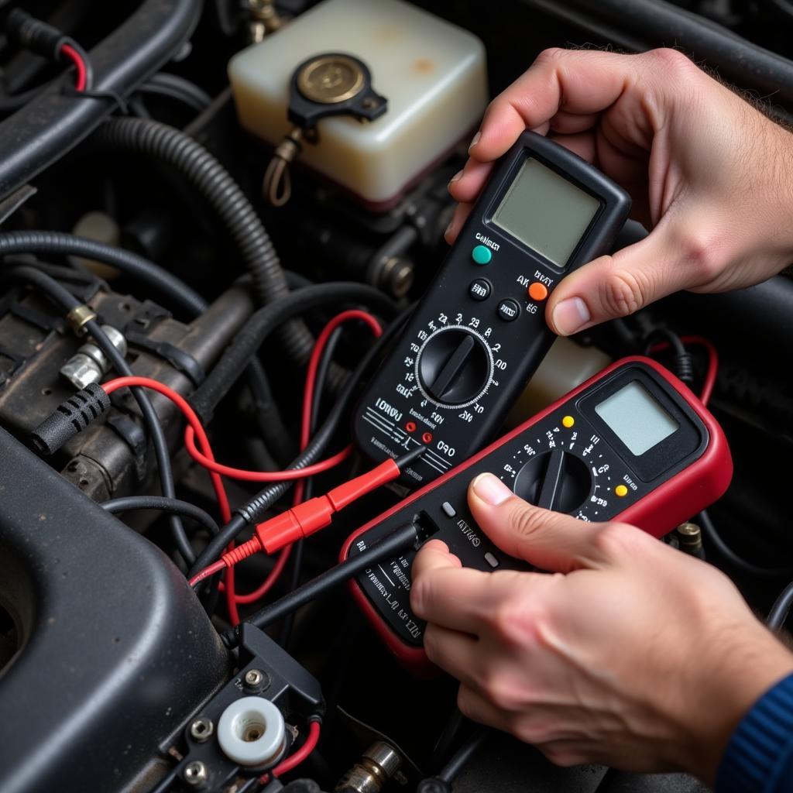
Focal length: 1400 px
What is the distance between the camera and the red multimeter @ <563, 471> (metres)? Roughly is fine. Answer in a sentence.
The red multimeter @ <563, 471> lies at roughly 0.57 metres from the camera.
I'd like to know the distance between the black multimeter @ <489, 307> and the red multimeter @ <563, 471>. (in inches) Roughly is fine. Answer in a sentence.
Taking depth into account, the black multimeter @ <489, 307> and the red multimeter @ <563, 471> are 3 inches apart.
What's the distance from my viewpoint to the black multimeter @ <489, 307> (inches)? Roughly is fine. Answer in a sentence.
In camera coordinates, the black multimeter @ <489, 307> has a depth of 24 inches.
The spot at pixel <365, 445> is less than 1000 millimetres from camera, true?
Yes
